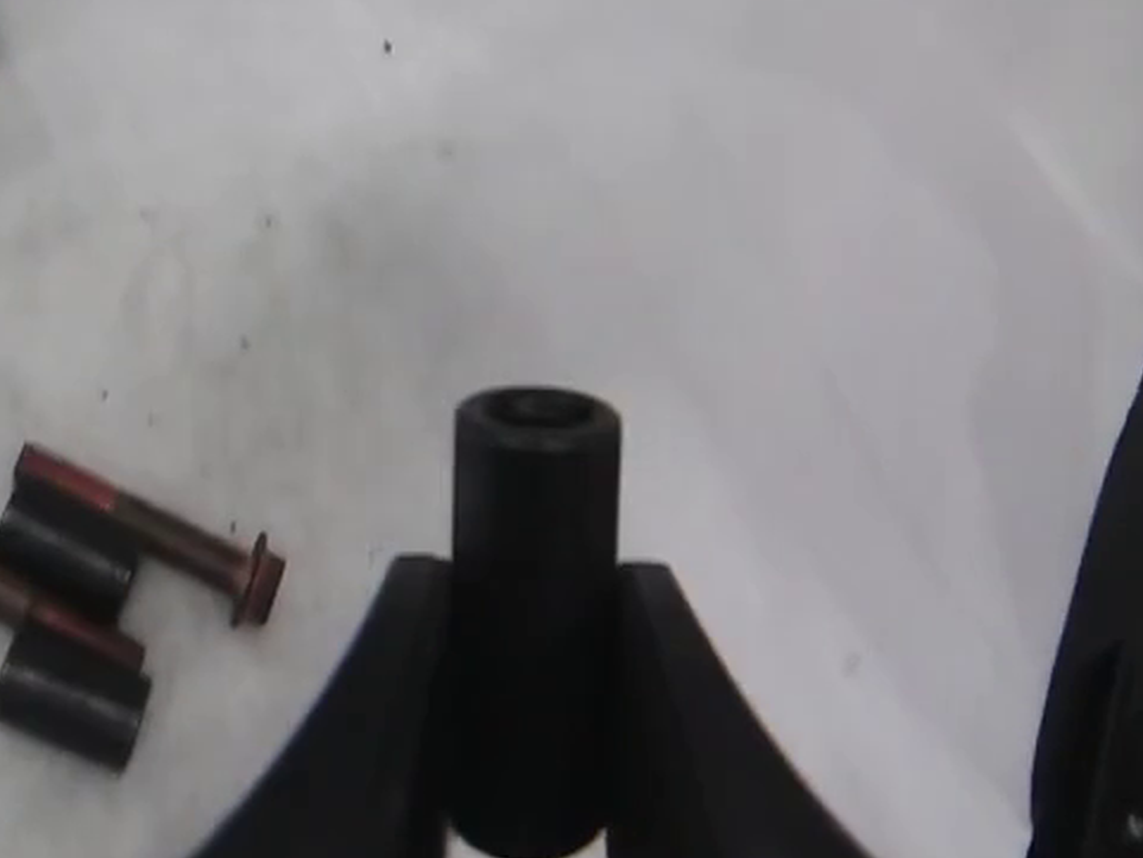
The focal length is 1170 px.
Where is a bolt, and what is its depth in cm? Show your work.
Location: (250, 576)
Edge pixels: (41, 447), (274, 595)
Size in the image = sqrt((274 - 41)^2 + (595 - 447)^2) = 276 px
Real size ≈ 5.9 cm
Depth = focal length * real size / size in the image = 1170 * 5.9 / 276 = 25.0 cm
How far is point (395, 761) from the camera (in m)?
0.08
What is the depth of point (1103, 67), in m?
0.47
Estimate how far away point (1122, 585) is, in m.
0.39
